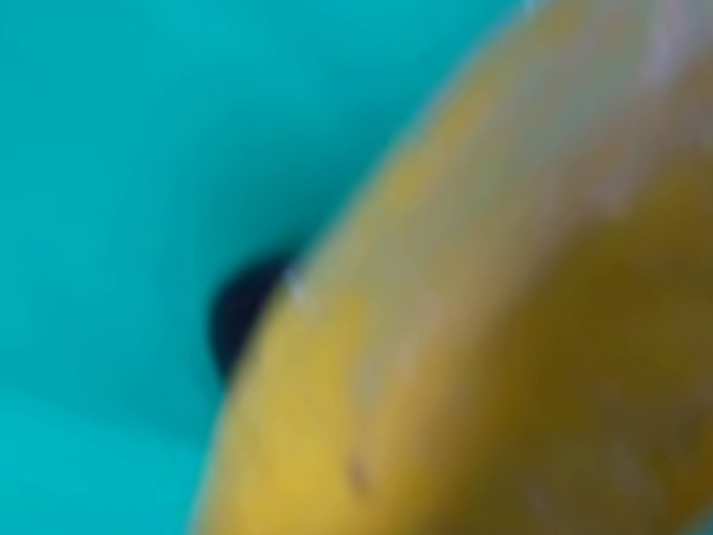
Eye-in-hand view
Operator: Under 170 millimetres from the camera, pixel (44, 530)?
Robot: Nope.
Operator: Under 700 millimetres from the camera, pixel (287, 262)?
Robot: Yep.
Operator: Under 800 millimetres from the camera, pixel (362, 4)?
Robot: Yep.
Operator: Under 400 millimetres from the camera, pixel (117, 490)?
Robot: Yep.
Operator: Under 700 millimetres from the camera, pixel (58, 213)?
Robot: Yep.
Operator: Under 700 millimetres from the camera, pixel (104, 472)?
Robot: Yep.
